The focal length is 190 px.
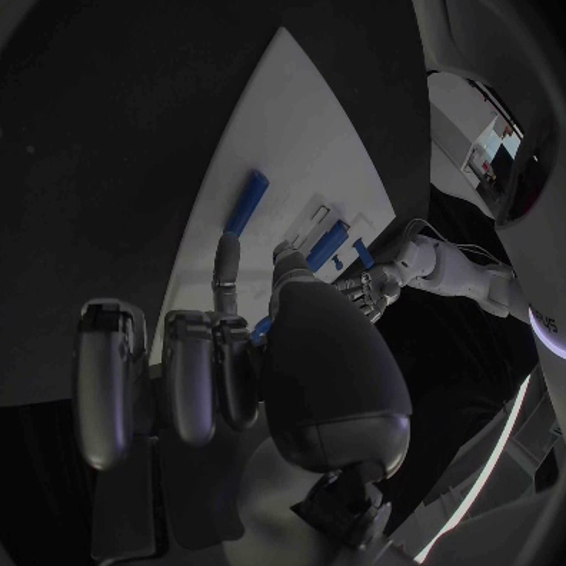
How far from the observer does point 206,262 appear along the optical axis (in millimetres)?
178

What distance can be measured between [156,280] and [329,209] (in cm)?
18.9

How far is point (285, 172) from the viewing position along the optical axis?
15.2 cm

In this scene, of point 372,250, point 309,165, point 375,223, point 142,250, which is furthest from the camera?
point 372,250

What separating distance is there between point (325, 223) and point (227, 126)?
0.143m

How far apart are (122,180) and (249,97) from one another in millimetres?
88

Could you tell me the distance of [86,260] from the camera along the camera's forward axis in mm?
100

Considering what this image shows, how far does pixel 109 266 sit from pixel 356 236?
0.341 meters

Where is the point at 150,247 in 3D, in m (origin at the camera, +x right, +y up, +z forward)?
(-0.107, 0.024, 0.133)

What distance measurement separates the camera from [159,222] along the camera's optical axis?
0.405ft

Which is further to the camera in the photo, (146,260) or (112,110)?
(146,260)

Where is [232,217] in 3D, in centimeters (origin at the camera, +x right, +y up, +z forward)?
(-3.9, 4.1, 14.5)

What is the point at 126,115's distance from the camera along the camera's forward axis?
0.065 metres

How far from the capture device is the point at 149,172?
95mm

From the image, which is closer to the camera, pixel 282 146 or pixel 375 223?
pixel 282 146

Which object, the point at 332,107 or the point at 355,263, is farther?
the point at 355,263

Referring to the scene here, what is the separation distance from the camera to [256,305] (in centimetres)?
30.5

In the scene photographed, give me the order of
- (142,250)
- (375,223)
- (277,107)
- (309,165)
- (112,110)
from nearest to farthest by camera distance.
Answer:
1. (112,110)
2. (277,107)
3. (142,250)
4. (309,165)
5. (375,223)

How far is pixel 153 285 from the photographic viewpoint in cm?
16.3

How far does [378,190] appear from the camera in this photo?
25.8 centimetres

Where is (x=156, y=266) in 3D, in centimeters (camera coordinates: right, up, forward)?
(-11.3, 1.3, 15.0)

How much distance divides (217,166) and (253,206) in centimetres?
3.6

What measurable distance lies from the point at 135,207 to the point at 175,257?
0.058 metres
